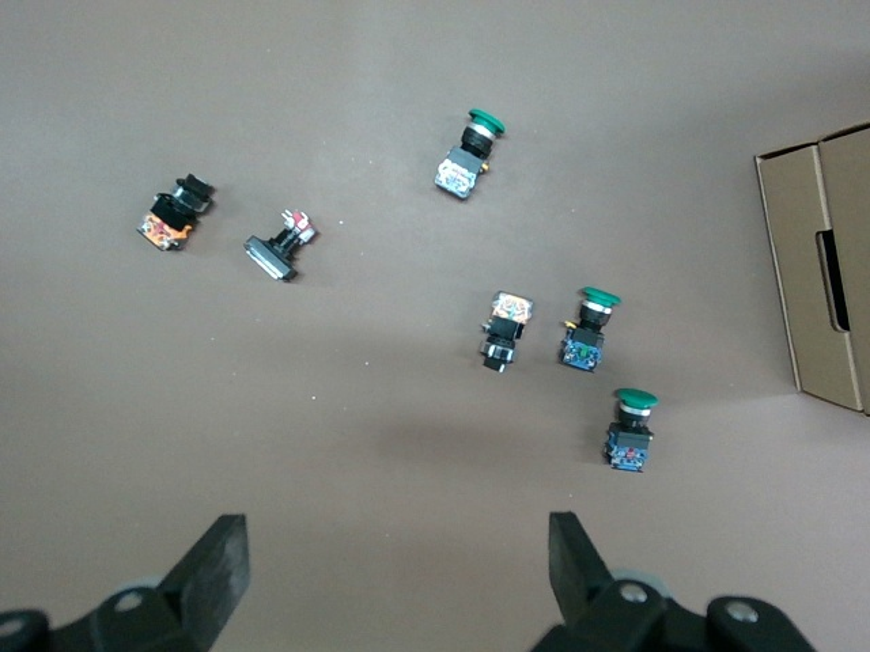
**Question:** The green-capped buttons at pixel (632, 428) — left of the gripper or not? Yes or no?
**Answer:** no

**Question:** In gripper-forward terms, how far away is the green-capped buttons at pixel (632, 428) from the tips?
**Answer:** 34.6 centimeters

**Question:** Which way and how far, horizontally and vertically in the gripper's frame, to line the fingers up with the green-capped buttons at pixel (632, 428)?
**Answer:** 20.6 centimeters to the right, then 8.0 centimeters down

